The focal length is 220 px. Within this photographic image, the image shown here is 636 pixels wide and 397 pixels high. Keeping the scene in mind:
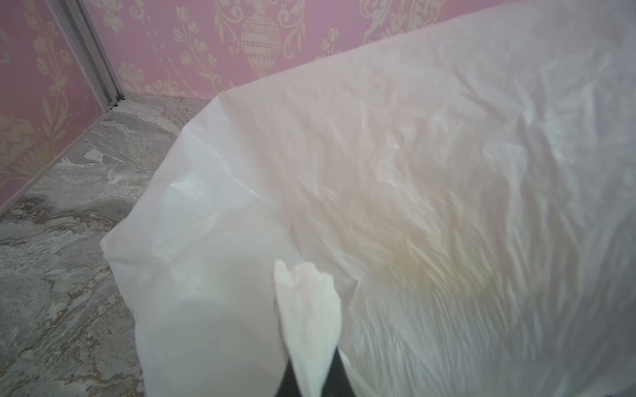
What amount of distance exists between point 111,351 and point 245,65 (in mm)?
499

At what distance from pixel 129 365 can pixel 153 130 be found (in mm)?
344

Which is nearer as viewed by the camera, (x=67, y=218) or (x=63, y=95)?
(x=67, y=218)

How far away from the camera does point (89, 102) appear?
0.451 meters

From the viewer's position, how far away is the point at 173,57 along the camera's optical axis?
0.471 metres

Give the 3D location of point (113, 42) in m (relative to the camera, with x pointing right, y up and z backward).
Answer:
(-0.403, 0.284, -0.443)

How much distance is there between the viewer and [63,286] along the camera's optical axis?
0.210 m

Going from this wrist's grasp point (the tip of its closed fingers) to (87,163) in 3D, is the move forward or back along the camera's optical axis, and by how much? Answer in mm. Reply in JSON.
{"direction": "forward", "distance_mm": 226}

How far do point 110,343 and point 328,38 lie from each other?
0.556 metres

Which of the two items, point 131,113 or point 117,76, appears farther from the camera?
point 117,76

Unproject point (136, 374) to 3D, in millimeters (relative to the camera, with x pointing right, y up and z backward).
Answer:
(-140, -132, -175)

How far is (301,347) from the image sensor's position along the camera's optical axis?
0.236ft

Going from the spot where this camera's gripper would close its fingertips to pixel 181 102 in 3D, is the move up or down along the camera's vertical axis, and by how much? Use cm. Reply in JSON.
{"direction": "up", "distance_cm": 23.3}

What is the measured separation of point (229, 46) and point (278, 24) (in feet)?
0.367

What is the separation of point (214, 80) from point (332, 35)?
0.277 metres

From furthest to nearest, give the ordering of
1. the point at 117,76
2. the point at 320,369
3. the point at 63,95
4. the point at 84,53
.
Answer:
the point at 117,76, the point at 84,53, the point at 63,95, the point at 320,369

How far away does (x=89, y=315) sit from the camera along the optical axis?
197mm

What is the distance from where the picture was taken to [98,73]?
0.450 m

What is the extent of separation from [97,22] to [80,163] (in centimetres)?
29.4

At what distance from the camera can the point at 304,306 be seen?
0.089m

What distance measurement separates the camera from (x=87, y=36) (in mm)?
412

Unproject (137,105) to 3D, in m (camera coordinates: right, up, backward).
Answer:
(-0.352, 0.166, -0.442)

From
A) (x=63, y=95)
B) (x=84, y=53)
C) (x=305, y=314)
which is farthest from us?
(x=84, y=53)

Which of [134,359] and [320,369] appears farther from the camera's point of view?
[134,359]

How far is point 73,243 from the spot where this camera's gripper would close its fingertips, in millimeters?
297

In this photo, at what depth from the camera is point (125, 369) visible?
17.6 cm

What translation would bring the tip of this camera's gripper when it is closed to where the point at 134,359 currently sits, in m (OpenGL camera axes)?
(-0.147, -0.075, -0.087)
